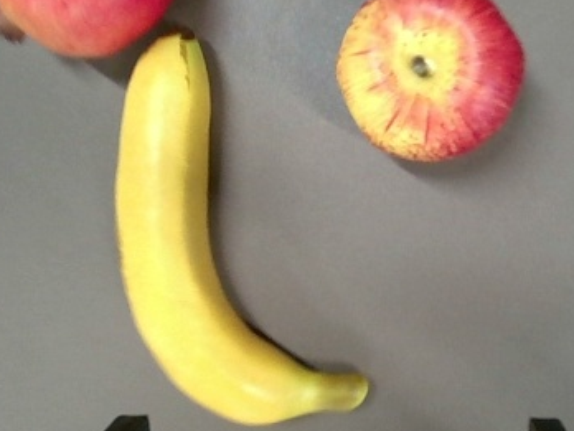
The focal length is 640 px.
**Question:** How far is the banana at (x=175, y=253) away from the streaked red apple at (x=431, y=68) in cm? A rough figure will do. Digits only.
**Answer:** 14

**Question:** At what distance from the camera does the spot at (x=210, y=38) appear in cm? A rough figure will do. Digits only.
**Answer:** 32

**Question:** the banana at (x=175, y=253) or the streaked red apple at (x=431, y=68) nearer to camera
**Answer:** streaked red apple

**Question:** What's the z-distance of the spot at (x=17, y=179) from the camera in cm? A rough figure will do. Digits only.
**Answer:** 35

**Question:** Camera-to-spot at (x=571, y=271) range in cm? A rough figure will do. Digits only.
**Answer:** 28

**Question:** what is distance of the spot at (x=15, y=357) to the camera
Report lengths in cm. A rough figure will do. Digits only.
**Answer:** 36

